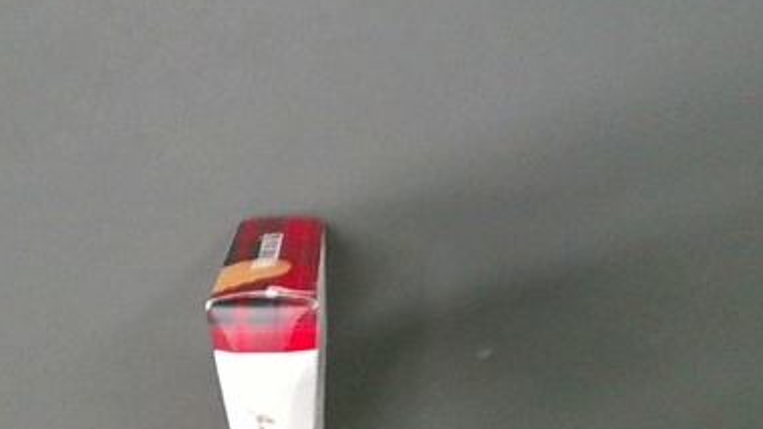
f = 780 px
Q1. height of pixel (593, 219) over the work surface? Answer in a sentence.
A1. Pixel (593, 219) is 0 millimeters above the work surface.

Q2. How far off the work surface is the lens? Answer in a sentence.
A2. The lens's height over the work surface is 366 millimeters.

